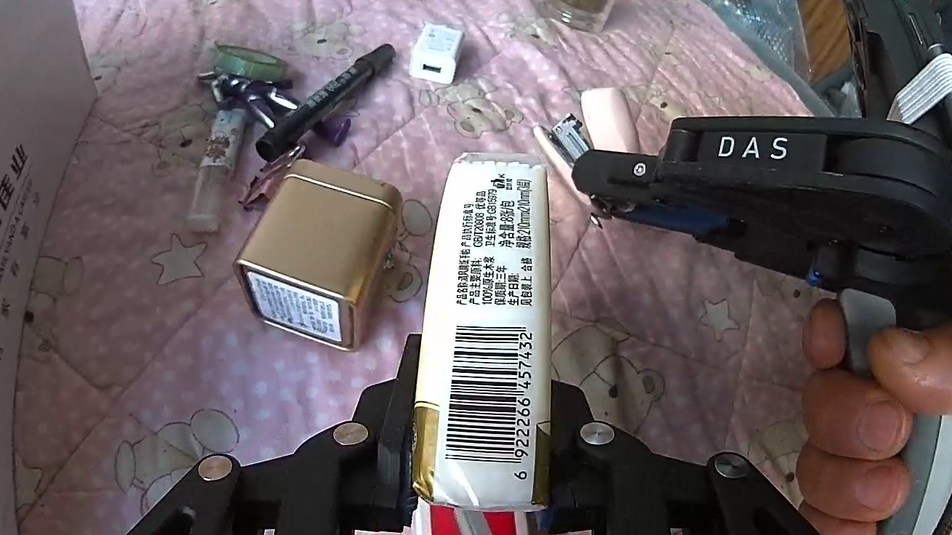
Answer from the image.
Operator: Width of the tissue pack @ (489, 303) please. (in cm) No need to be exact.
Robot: 2 centimetres.
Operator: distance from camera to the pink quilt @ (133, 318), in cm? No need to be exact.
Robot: 15 centimetres.
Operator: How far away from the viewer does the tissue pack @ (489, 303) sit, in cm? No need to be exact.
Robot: 8 centimetres.
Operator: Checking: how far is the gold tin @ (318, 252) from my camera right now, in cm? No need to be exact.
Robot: 14 centimetres.
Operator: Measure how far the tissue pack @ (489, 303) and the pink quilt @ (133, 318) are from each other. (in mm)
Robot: 161 millimetres.
